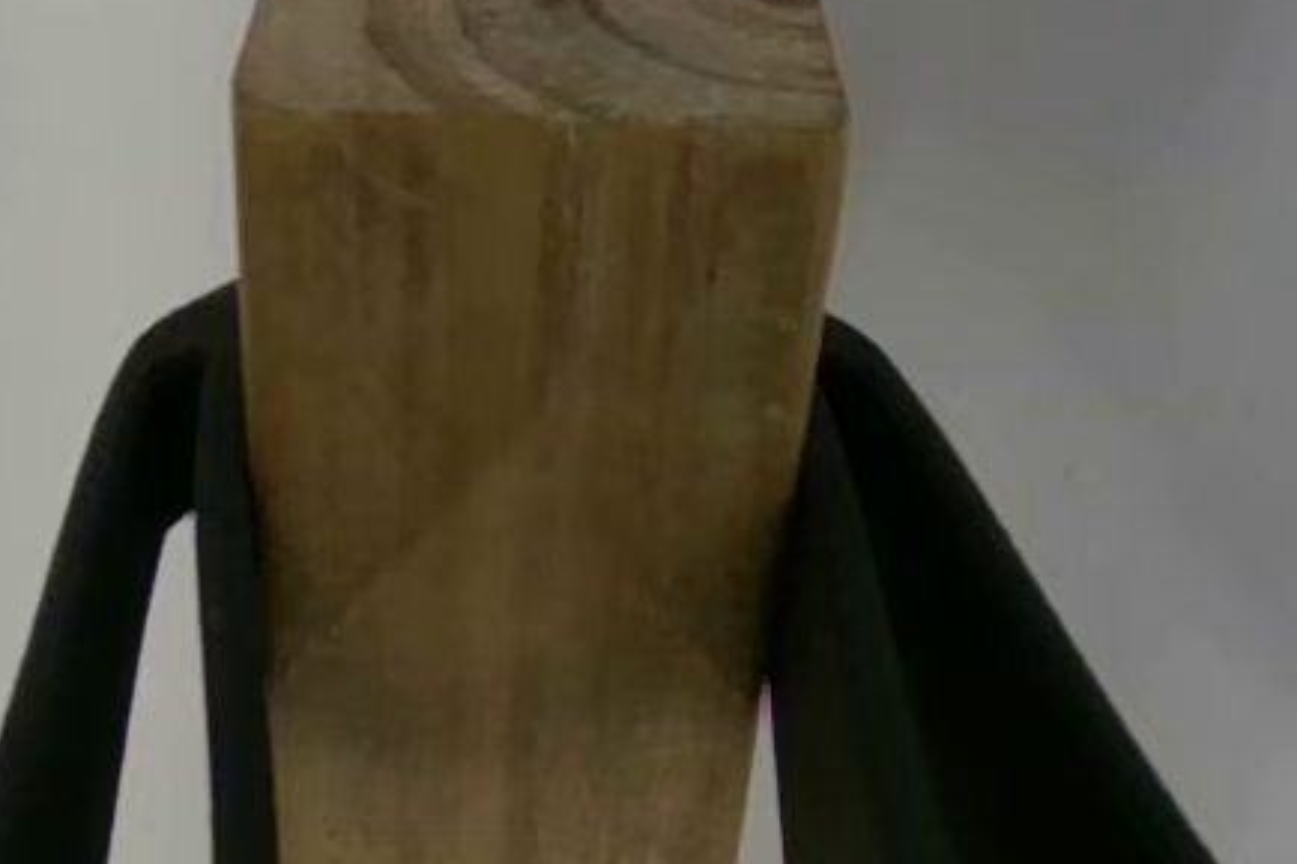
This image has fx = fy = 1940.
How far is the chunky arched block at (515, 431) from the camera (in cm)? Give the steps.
True size ≈ 2.9 cm
Endpoints: (247, 420), (803, 443)
Apparent size = √((803 − 247)² + (443 − 420)²) = 556 px
Depth = focal length × true size ÷ apparent size = 1940 × 2.9 ÷ 556 = 10.1 cm
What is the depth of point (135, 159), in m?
0.177
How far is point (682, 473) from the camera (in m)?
0.101
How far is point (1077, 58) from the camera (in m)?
0.160
